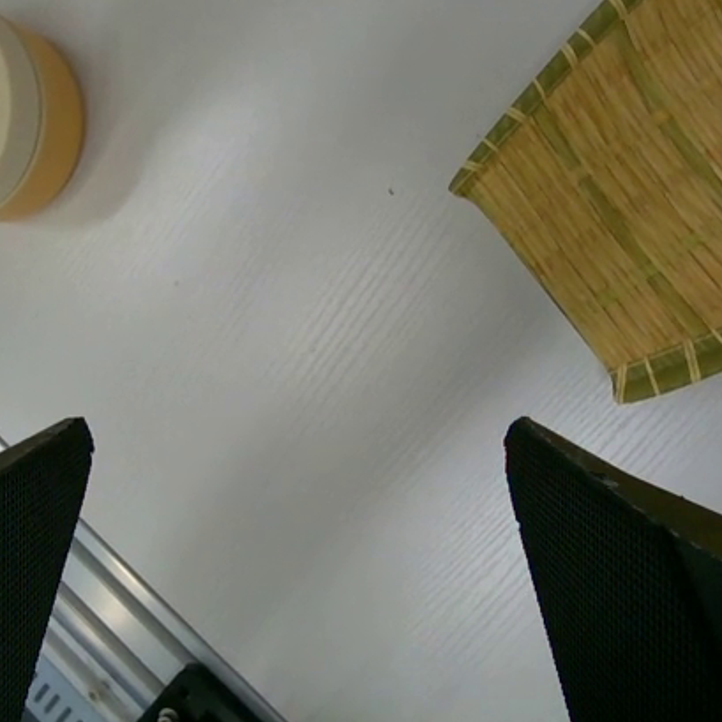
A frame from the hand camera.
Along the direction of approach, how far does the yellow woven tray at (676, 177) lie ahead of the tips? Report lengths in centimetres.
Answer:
The yellow woven tray at (676, 177): 16.7 cm.
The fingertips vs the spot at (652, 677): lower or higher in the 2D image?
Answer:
In the 2D image, the fingertips appear higher than the spot at (652, 677).
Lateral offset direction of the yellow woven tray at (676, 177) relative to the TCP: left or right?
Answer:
Right, no doubt.
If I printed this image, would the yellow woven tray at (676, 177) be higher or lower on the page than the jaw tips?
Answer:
The yellow woven tray at (676, 177) is higher in the image.
